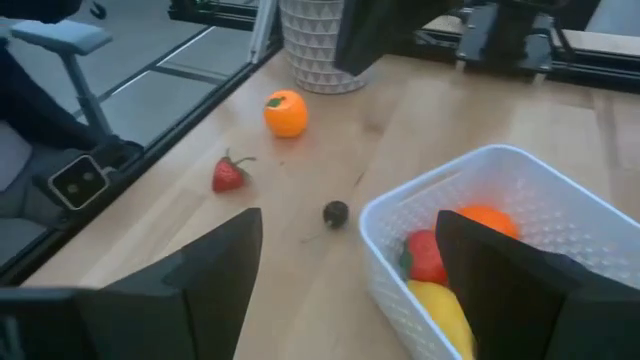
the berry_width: 0.024 m
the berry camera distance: 0.298 m
